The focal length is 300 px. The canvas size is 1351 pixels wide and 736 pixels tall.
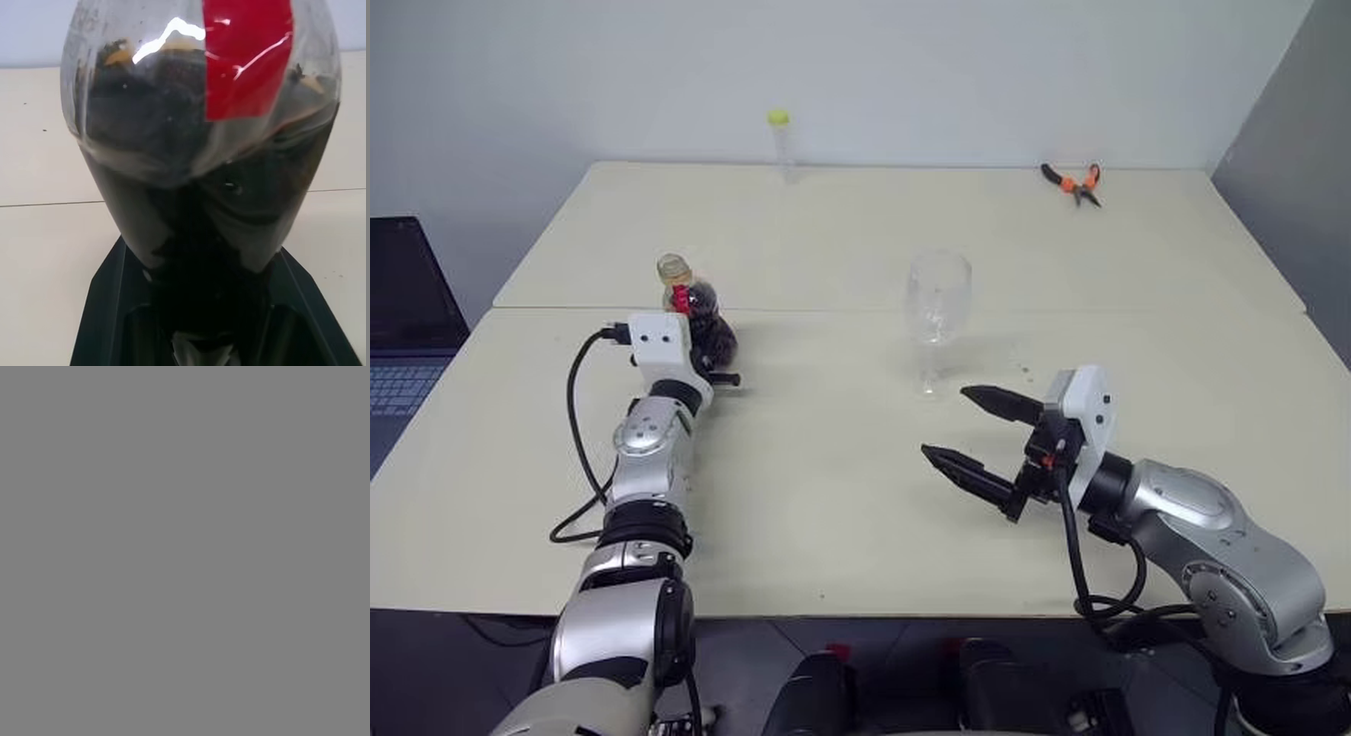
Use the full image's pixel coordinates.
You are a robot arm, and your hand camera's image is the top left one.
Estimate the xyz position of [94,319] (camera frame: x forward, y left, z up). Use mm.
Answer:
(58, 17, -27)

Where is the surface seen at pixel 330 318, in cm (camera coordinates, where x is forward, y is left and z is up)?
(6.4, -3.1, -2.8)

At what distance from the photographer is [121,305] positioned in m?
0.060

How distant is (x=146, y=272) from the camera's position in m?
0.065

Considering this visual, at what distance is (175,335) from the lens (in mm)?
66

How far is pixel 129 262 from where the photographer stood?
7.0 centimetres

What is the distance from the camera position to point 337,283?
0.473 ft

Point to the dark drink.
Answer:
[211, 229]

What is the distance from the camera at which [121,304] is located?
2.37 inches

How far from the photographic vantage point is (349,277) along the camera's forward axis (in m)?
0.147

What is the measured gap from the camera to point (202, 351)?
6.9cm
